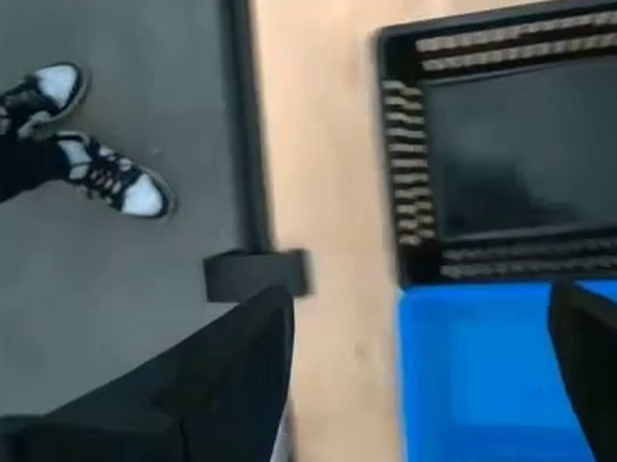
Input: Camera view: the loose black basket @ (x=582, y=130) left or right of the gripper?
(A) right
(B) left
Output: A
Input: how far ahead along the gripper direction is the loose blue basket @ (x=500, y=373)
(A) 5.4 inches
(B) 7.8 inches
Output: A
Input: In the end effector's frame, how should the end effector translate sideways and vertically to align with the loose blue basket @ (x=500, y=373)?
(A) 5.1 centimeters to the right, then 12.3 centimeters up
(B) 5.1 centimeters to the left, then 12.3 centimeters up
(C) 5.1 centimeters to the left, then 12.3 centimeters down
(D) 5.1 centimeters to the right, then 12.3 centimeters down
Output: D
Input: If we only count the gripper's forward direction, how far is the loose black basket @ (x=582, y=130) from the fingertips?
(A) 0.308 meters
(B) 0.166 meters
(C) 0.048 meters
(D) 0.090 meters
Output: B
